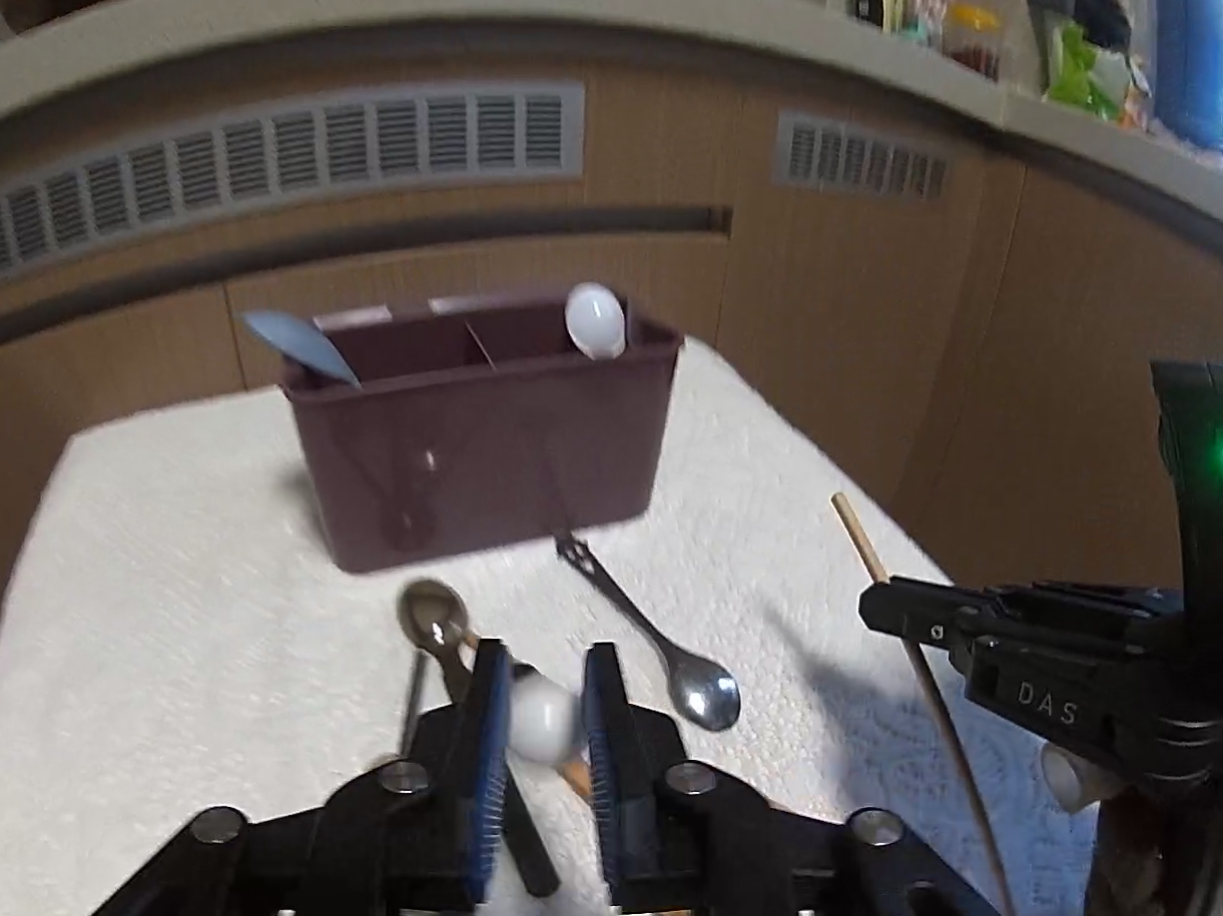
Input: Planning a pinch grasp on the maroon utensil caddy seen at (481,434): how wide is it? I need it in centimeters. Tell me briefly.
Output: About 17.5 centimetres, judging by the image.
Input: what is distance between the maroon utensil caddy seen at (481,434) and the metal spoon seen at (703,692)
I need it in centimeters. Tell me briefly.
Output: I'd say 14.9 centimetres.
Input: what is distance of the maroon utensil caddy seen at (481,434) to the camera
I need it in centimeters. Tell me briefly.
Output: Its depth is about 27.4 centimetres.
